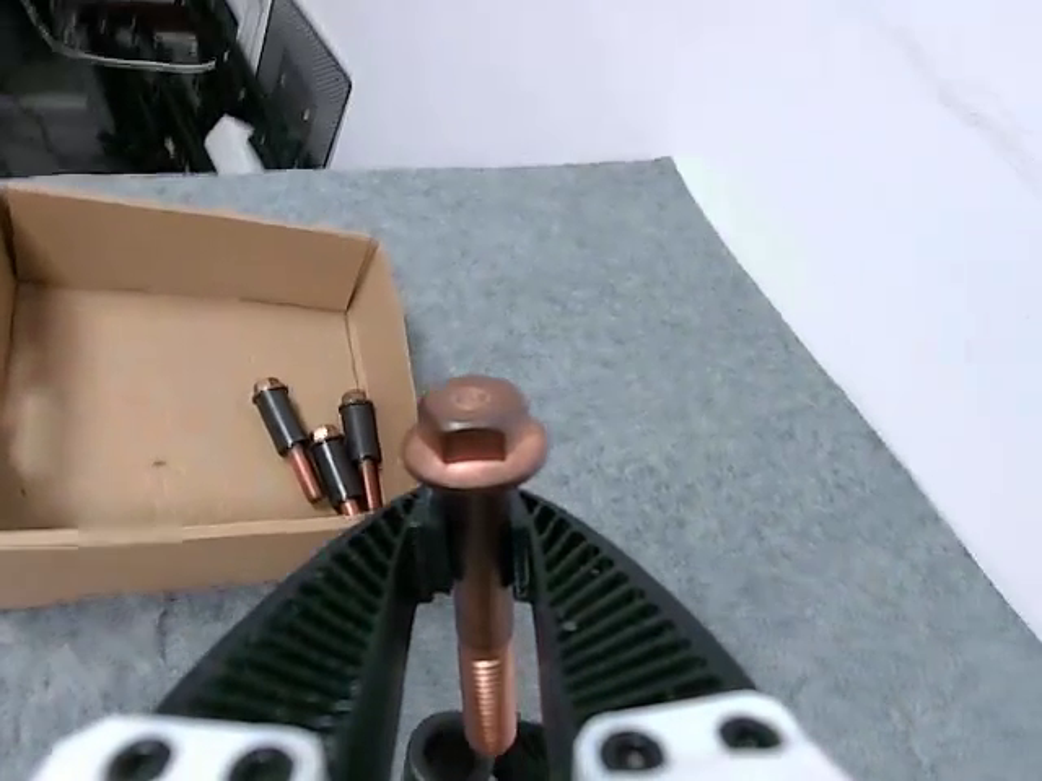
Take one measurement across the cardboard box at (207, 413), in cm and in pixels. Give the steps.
True size ≈ 21.3 cm
Edges: (207, 213), (207, 584)
Apparent size = 584 − 213 = 371 px
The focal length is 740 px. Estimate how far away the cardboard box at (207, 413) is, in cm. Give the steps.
Depth = focal length × true size / apparent size = 740 × 21.3 / 371 = 42.5 cm
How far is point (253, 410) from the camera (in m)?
0.450
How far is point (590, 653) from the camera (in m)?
0.091
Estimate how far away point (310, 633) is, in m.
0.094
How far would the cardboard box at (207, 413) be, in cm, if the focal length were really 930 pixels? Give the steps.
Depth = focal length × true size / apparent size = 930 × 21.3 / 371 = 53.4 cm
